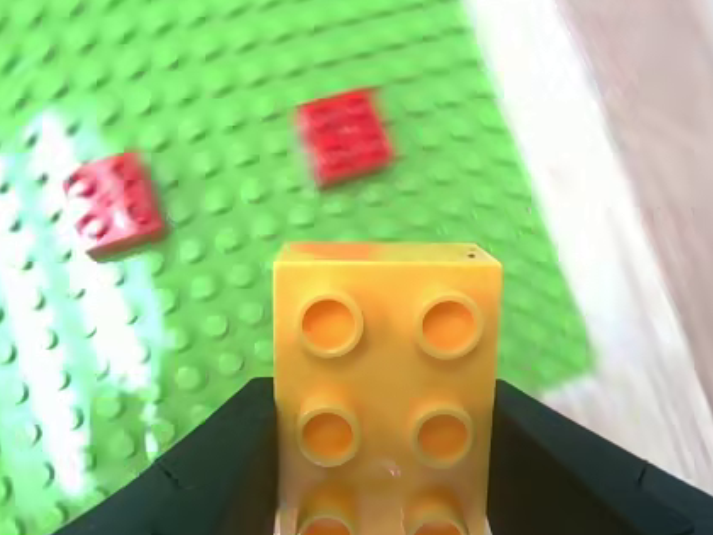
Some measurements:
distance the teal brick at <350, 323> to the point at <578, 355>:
Not visible.
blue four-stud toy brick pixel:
Not in frame.
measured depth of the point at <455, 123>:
30.4 cm.
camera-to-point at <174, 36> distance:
28.5 cm.
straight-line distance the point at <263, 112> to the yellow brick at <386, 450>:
21.3 cm.
